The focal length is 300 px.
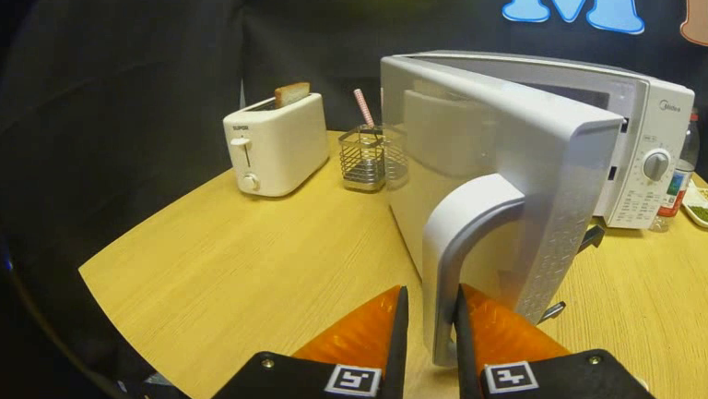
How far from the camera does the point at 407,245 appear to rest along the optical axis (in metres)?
0.363

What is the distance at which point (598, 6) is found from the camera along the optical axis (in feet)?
1.172

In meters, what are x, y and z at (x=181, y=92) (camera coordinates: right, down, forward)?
(-0.559, -0.340, 0.767)

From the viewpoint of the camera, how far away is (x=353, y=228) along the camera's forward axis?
443 mm

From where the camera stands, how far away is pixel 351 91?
810 mm

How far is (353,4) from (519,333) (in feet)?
2.888

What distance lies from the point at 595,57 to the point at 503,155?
65.0 cm

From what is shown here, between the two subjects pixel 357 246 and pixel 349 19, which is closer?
pixel 357 246

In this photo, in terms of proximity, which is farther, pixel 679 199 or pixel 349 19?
pixel 349 19

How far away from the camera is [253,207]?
1.804 ft

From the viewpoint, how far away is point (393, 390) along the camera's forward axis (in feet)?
0.241

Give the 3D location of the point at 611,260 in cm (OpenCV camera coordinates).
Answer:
(30.5, 10.0, 26.5)

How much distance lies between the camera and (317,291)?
1.099ft

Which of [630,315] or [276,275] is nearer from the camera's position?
[630,315]

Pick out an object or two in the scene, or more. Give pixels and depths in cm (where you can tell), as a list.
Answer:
- white microwave (643, 131): 21.3 cm
- white toaster (277, 144): 50.1 cm
- wooden table (246, 268): 38.9 cm
- bottle (680, 181): 22.6 cm
- wire holder (365, 158)

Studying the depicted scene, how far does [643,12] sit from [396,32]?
24.92 inches

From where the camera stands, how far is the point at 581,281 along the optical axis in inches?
10.11

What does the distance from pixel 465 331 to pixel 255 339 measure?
257 millimetres
